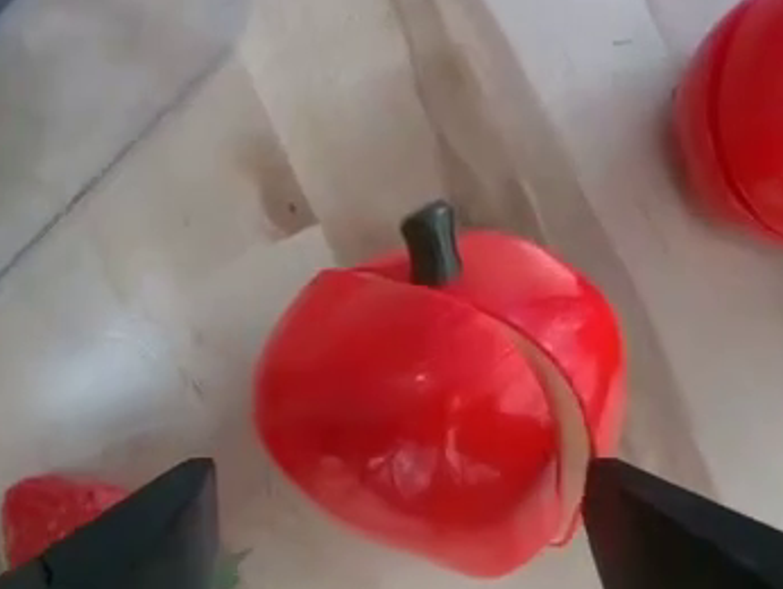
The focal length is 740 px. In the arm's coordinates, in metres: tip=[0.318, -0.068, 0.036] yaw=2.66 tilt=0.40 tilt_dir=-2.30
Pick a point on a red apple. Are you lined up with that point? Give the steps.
Red apple: at (435, 415)
Going straight down, the gripper lands at: (423, 491)
Offset right in the image ≈ 0.001 m
Offset up in the image ≈ 0.012 m
Image right, in the arm's axes = (cos(yaw), sin(yaw)) = (cos(2.66), sin(2.66)) = (-0.886, 0.463)
Image up, in the arm's axes = (-sin(yaw), cos(yaw)) = (-0.463, -0.886)
Move = offset right × image right + offset up × image up = 0.001 × (-0.886, 0.463) + 0.012 × (-0.463, -0.886) = (-0.006, -0.010) m
New position = tip + move = (0.318, -0.068) + (-0.006, -0.010) = (0.312, -0.078) m
Length of the move = √((-0.006)² + (-0.010)²) = 0.012 m
Lined up (within 0.02 m)? 0.012 < 0.02, so yes
